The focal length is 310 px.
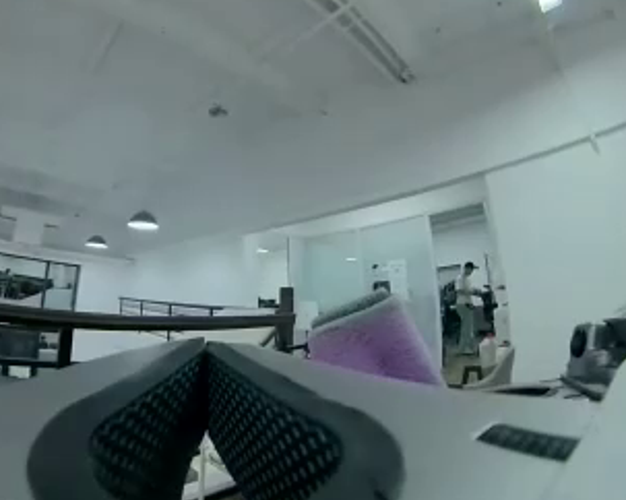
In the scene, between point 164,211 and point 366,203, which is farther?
point 164,211

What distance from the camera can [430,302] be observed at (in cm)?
505.2

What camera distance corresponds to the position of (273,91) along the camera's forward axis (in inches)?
130.82

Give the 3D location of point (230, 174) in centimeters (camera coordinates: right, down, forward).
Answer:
(-128.0, -118.7, 474.3)

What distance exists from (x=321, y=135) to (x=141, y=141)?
105.54 inches

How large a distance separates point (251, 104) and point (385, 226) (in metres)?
3.07

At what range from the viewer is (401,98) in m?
3.39

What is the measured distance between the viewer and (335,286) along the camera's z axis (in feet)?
19.31

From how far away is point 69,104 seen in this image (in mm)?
2840

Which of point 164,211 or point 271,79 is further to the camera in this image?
point 164,211

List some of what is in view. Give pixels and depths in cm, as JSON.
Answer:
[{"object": "cloth", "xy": [381, 335], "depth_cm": 17.6}]

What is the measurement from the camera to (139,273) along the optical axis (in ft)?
21.81

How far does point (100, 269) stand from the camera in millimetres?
6072

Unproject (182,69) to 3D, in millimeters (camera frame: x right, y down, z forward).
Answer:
(-1331, -1960, 2795)

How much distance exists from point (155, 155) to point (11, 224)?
3.97m

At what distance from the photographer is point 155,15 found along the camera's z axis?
2040mm

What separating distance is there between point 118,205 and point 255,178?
346.0 cm

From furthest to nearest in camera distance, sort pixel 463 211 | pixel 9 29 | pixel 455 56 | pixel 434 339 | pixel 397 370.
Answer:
1. pixel 463 211
2. pixel 434 339
3. pixel 455 56
4. pixel 9 29
5. pixel 397 370
